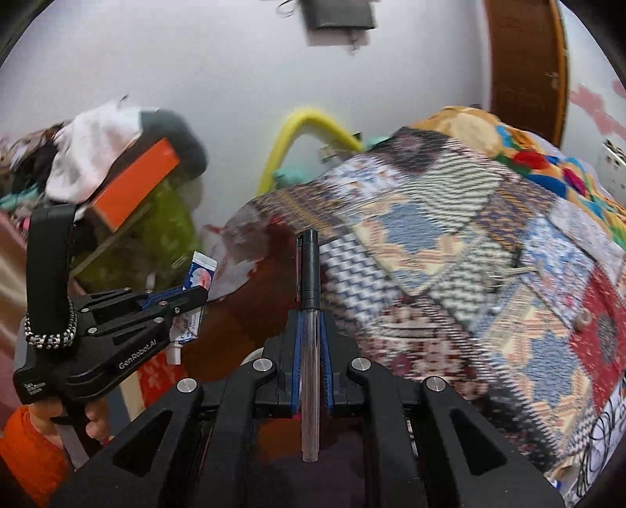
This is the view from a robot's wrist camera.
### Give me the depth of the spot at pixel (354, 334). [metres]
0.359

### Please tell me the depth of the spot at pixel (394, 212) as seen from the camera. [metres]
0.458

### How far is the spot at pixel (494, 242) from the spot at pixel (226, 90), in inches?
43.1

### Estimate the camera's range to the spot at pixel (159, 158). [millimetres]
509

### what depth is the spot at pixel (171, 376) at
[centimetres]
65.6

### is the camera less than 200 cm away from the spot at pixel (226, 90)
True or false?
True

